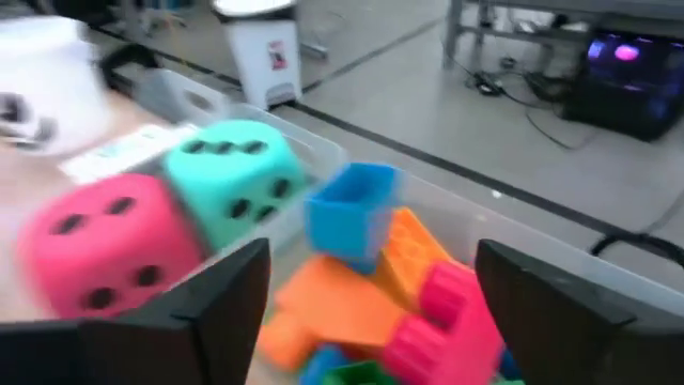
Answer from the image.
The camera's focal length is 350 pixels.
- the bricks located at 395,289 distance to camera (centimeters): 17
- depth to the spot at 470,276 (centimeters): 16
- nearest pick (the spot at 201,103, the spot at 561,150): spot at 201,103
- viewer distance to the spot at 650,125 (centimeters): 162
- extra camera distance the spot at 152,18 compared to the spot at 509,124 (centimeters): 126
